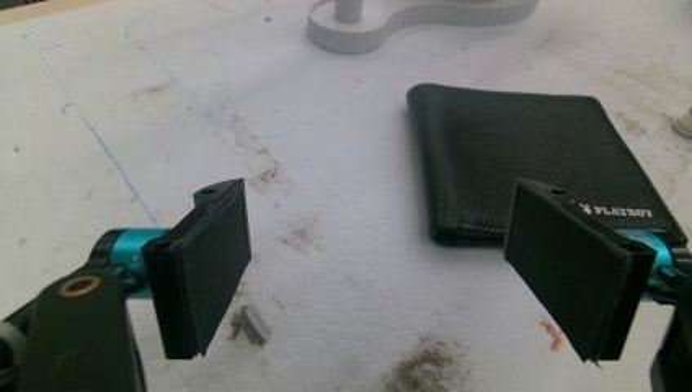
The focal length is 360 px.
What's the depth of the spot at pixel (286, 80) in this frame? Answer in mm. Digits only. -> 225
What's the depth of the spot at pixel (558, 116) in this frame? Answer in mm. Digits only. -> 195
What's the depth of the spot at pixel (563, 105) in this frame? Answer in mm. Digits only. -> 201
What's the depth of the spot at pixel (399, 299) in this frame? Answer in mm. Digits only. -> 140
What's the depth of the spot at pixel (196, 116) in this frame? Answer in mm. Digits only. -> 199
What's the depth of the spot at pixel (234, 190) in this frame? Answer in mm. Digits only. -> 93
What's the distance from my viewpoint to the spot at pixel (222, 67)? Answer in mm. Digits only. -> 229
Estimate, in the real 3D scene, the distance from the spot at pixel (399, 299) to the spot at pixel (234, 190). Answer in mm. Digits only. -> 81
